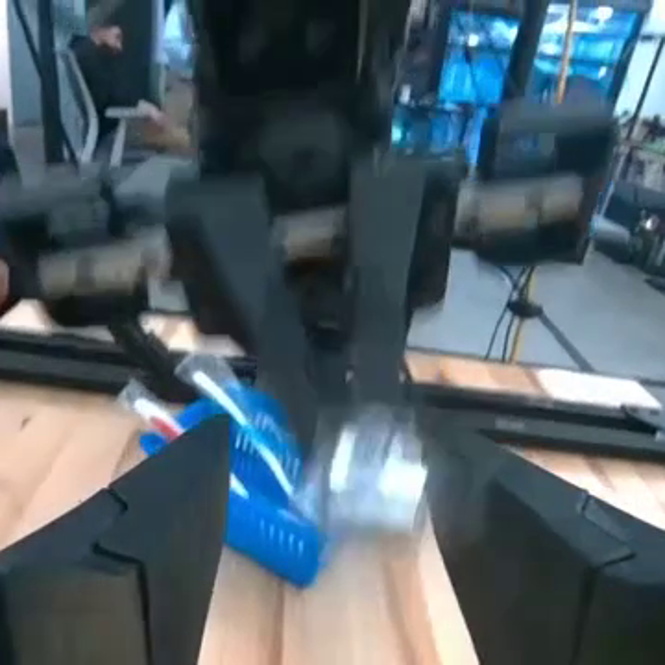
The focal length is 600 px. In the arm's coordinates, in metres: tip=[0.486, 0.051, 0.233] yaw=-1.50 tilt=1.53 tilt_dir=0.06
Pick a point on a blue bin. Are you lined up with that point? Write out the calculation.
Blue bin: pixel (274, 534)
Going straight down, the gripper lands: below the picture
Gap right in the picture ≈ 0.010 m
Gap up in the picture ≈ 0.202 m
Picture right, in the arm's axes = (cos(yaw), sin(yaw)) = (cos(-1.50), sin(-1.50)) = (0.071, -0.997)
Picture up, in the arm's axes = (-sin(yaw), cos(yaw)) = (0.997, 0.071)
Move = gap right · picture right + gap up · picture up = 0.010 · (0.071, -0.997) + 0.202 · (0.997, 0.071) = (0.202, 0.004) m
New position = tip + move = (0.486, 0.051) + (0.202, 0.004) = (0.688, 0.055) m
Distance to move = √(0.202² + 0.004²) = 0.202 m
Lined up (within 0.02 m)? 0.202 ≥ 0.02, so no
